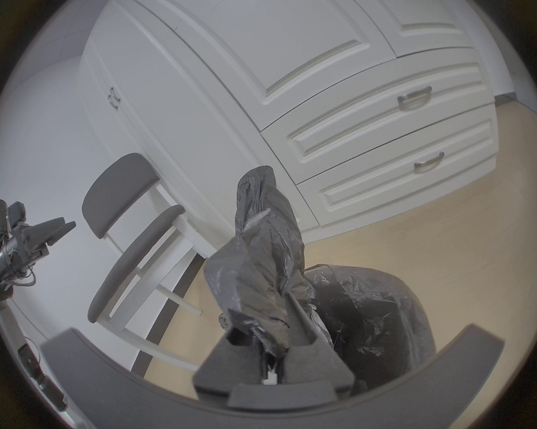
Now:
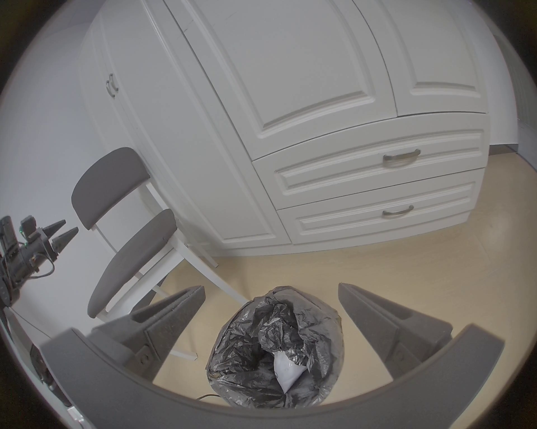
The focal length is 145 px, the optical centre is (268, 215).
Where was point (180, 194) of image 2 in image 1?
[191, 191]
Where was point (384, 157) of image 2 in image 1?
[399, 99]
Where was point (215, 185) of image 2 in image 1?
[226, 170]
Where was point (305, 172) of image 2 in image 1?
[320, 130]
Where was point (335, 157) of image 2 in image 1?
[348, 107]
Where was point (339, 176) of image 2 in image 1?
[357, 128]
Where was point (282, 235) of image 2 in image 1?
[307, 216]
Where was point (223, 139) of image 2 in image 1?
[227, 116]
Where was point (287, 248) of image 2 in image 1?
[314, 233]
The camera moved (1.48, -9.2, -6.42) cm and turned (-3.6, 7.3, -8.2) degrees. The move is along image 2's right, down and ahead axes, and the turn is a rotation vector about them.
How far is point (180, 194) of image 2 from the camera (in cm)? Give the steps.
Match in image 1: (191, 191)
Lens distortion: too large to triangulate
Estimated depth ~ 57.0 cm
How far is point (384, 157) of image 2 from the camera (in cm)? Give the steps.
Match in image 1: (399, 99)
Lens distortion: too large to triangulate
Estimated depth ~ 29.0 cm
